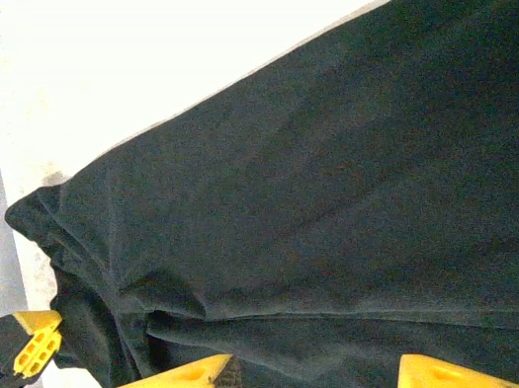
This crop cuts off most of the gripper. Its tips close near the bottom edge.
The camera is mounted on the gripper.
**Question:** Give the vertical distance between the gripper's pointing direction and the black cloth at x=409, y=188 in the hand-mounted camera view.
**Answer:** 0.013 metres up.

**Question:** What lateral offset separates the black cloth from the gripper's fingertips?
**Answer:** 0.041 metres to the right.

